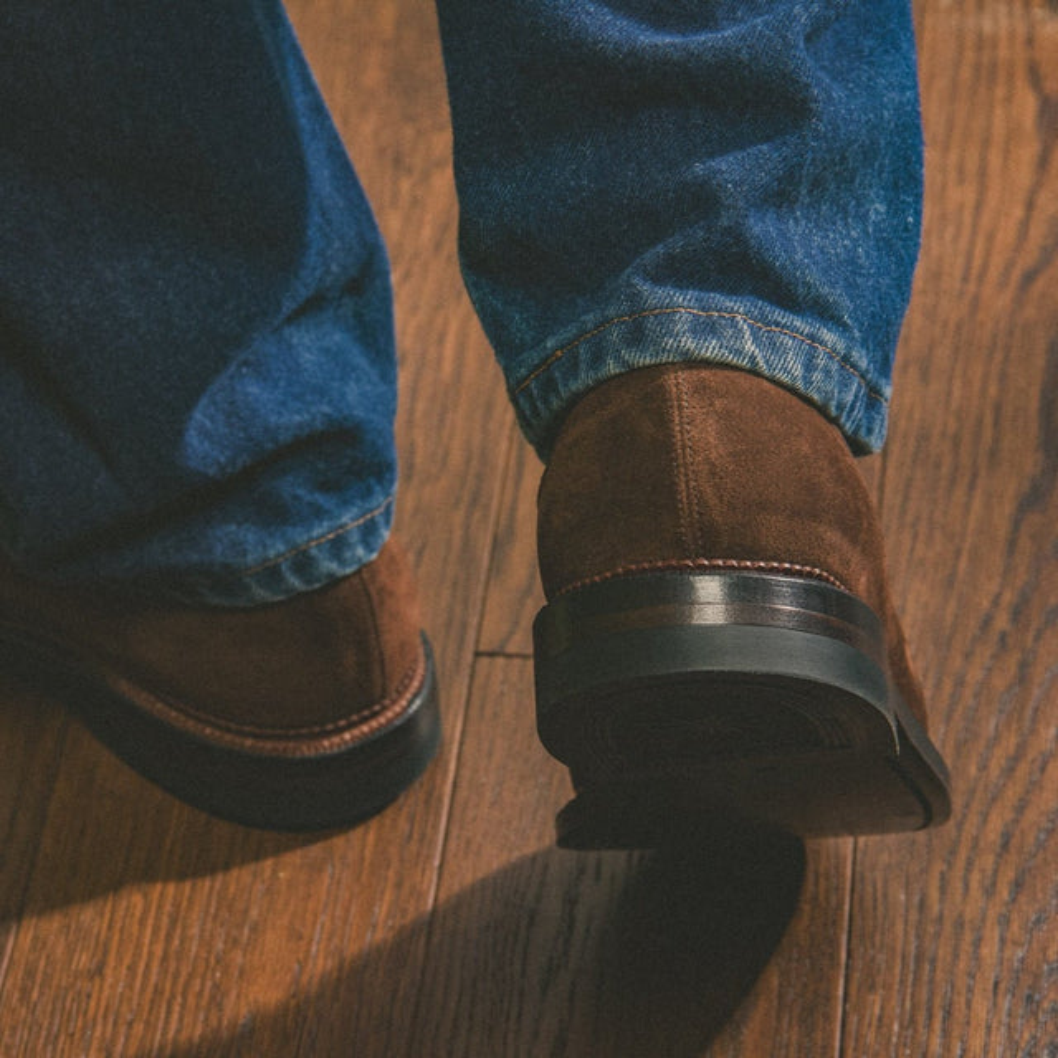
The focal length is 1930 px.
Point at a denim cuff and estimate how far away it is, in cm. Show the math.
Position in the image: (706, 343)
Edges: (518, 382), (888, 386)
Apparent span = sqrt((888 - 518)**2 + (386 - 382)**2) = 370 px
True span ~ 8.4 cm
Distance from the camera = focal length * true span / apparent span = 1930 * 8.4 / 370 = 43.8 cm
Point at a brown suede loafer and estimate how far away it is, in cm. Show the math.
Position in the image: (719, 620)
Edges: (637, 372), (795, 832)
Apparent span = sqrt((795 - 637)**2 + (832 - 372)**2) = 486 px
True span ~ 10.9 cm
Distance from the camera = focal length * true span / apparent span = 1930 * 10.9 / 486 = 43.3 cm
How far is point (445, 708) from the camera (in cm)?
61.0
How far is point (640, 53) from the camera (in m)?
0.426
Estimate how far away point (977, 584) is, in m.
0.604
